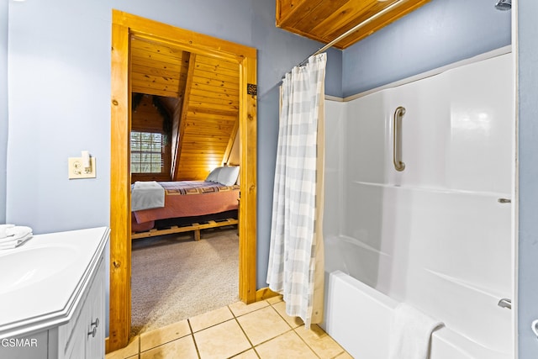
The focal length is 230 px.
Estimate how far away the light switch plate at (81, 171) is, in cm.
130.3
